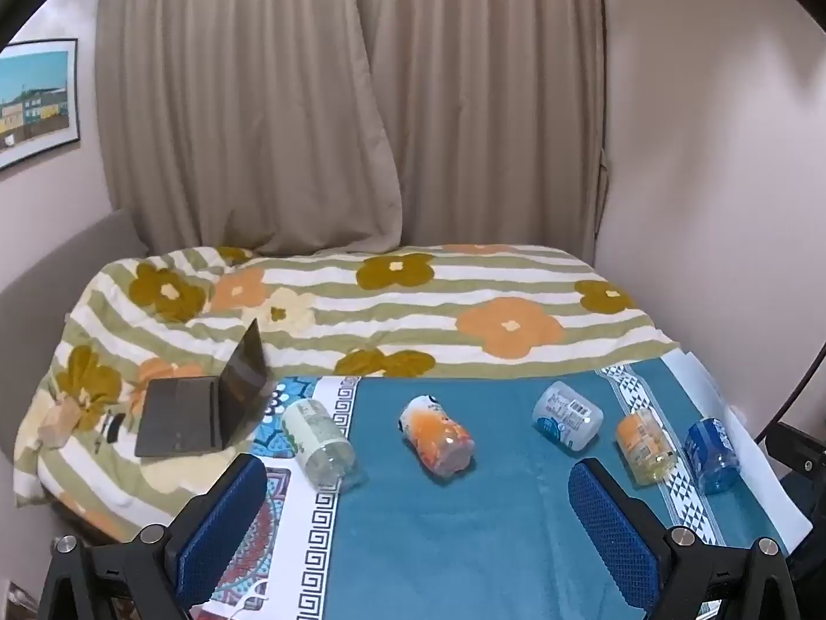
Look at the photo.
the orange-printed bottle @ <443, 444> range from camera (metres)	0.374
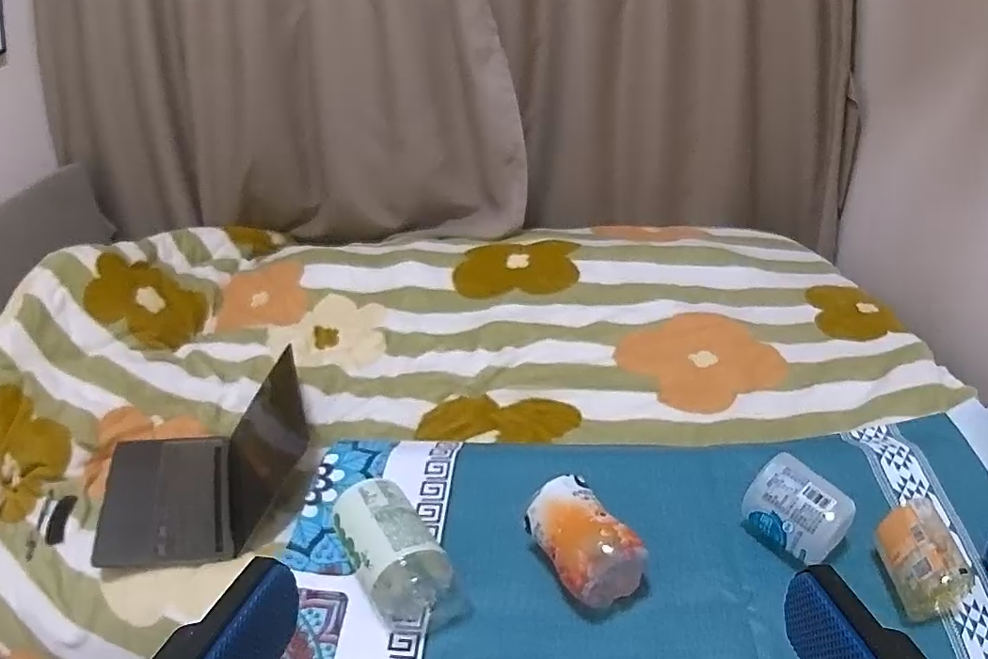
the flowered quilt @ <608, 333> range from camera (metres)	1.022
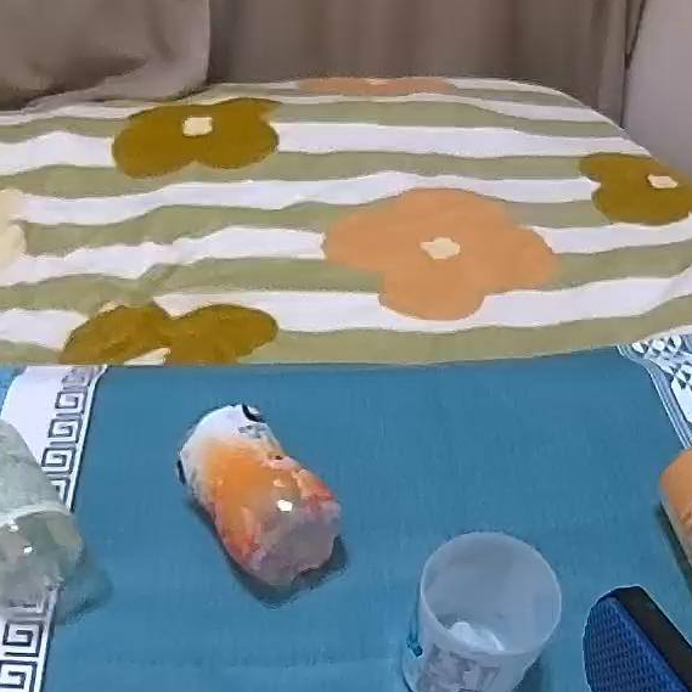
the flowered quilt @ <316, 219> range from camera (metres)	0.990
